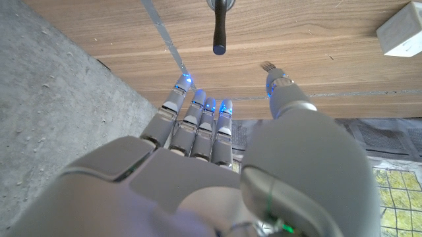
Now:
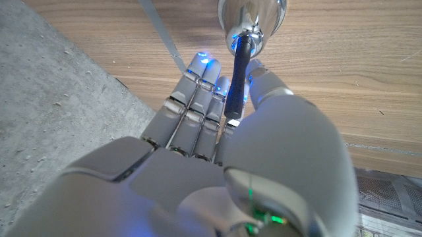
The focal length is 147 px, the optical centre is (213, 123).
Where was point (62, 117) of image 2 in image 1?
[52, 99]
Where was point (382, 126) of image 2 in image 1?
[334, 70]
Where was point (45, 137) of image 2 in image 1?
[41, 119]
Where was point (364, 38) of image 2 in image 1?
out of view
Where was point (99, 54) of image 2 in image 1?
[79, 32]
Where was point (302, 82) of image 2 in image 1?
[270, 37]
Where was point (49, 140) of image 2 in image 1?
[45, 121]
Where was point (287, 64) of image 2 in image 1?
[256, 20]
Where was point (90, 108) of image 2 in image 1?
[77, 90]
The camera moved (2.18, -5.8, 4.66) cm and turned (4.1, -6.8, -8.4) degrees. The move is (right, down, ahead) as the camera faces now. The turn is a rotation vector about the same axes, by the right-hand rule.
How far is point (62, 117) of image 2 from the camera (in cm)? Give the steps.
In image 1: (52, 99)
Lens distortion: small
Corrected for the turn = (52, 99) rotated by (-4.1, 6.8, 8.4) degrees = (91, 92)
Disparity in x = 91 - 62 = 29 px
Pixels from centre = 91 - 213 = -122 px
Depth = (focal length * move right - pixels from centre * move ahead) / disparity = (147 * 2.18 - (-122) * 4.66) / 29 = (320.46 - (-568.52)) / 29 = 888.98 / 29 = 30.7 cm
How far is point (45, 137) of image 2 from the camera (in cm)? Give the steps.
In image 1: (41, 119)
Lens distortion: small
Corrected for the turn = (41, 119) rotated by (-4.1, 6.8, 8.4) degrees = (79, 108)
Disparity in x = 79 - 45 = 34 px
Pixels from centre = 79 - 213 = -134 px
Depth = (focal length * move right - pixels from centre * move ahead) / disparity = (147 * 2.18 - (-134) * 4.66) / 34 = (320.46 - (-624.44)) / 34 = 944.9 / 34 = 27.8 cm
